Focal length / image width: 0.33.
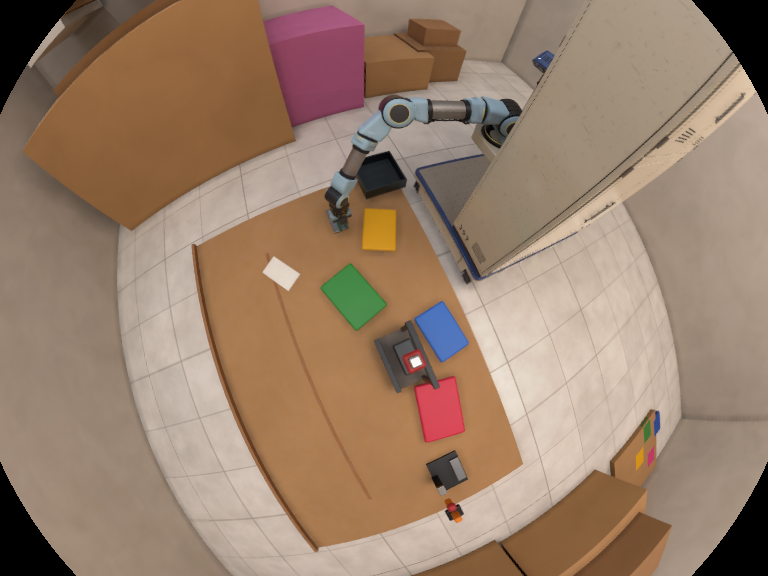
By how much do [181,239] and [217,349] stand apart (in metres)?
0.709

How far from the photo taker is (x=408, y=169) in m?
1.278

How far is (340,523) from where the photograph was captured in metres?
0.792

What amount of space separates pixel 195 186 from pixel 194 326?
2.859 ft

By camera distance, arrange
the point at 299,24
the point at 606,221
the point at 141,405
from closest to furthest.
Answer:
the point at 299,24
the point at 141,405
the point at 606,221

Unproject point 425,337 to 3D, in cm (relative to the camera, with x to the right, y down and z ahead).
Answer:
(16.9, 20.1, 101.0)

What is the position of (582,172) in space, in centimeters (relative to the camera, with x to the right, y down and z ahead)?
(39.6, -23.0, 36.1)

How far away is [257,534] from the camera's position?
0.761 m

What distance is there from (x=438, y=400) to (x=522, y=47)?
10.205 feet

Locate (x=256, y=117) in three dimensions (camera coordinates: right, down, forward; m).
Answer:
(-0.668, -0.893, 1.004)

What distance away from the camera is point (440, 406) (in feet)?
3.075

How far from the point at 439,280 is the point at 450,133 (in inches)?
39.93

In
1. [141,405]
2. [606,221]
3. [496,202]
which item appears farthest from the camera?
[606,221]

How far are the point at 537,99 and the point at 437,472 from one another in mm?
1299

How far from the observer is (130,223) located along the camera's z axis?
105.0 centimetres

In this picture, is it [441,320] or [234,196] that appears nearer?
[441,320]

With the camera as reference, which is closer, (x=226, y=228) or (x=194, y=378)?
(x=194, y=378)

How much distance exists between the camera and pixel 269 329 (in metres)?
0.992

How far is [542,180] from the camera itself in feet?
1.561

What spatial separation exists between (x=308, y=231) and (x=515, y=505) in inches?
70.22

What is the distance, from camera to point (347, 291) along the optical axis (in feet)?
3.380

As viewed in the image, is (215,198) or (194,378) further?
(215,198)

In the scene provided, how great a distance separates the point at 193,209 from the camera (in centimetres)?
116.1
